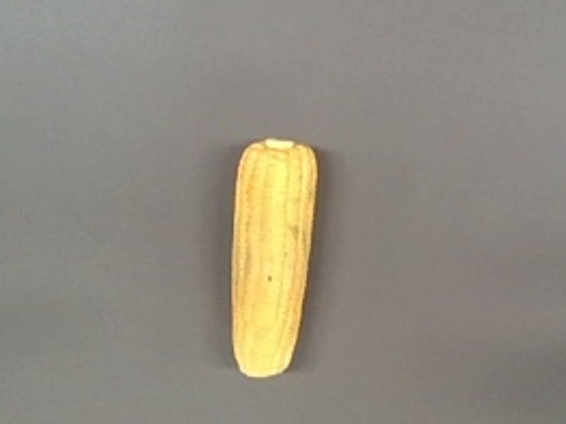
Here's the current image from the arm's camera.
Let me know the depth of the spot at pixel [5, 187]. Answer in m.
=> 0.572 m.
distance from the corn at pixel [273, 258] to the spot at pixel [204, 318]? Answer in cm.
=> 8.3 cm.
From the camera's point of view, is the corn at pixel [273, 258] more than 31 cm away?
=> Yes.
